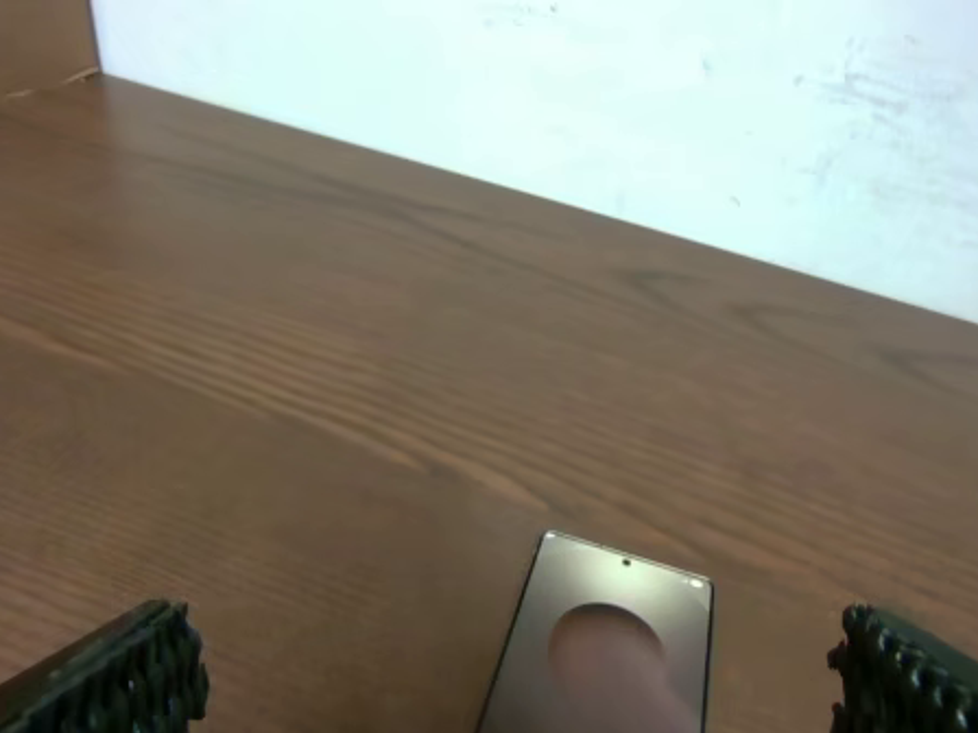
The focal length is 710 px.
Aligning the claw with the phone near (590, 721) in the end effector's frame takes 0.8 inches to the right and 5.5 inches down.
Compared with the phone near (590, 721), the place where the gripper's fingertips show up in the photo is higher.
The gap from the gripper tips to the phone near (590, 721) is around 6.9 inches.
